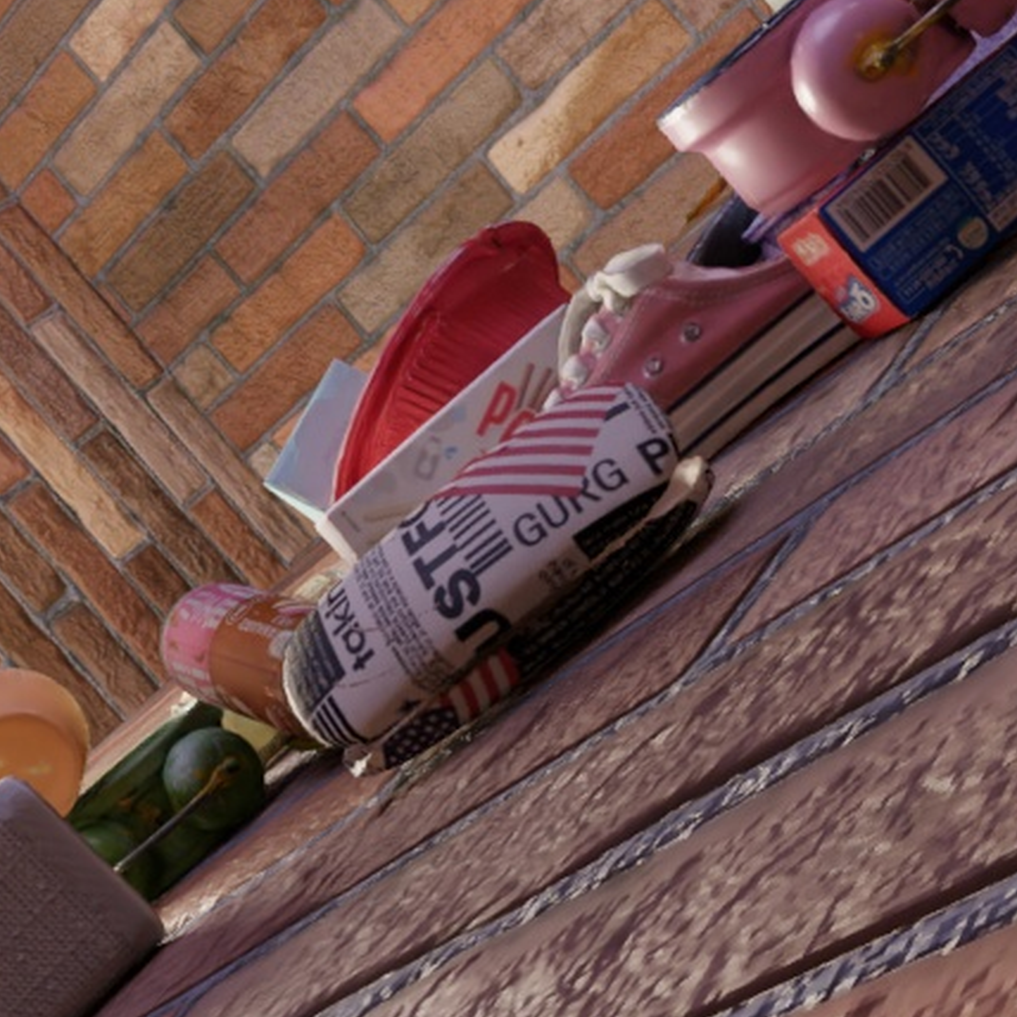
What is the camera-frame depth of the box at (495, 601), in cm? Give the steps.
Opposite edges: (309, 736), (671, 423)
True size parallel to the image plane ≈ 16.4 cm
Apparent size = √((671 - 309)² + (736 - 423)²) = 479 px
Focal length ≈ 2180 px
Distance = focal length × true size / apparent size = 2180 × 16.4 / 479 = 74.6 cm
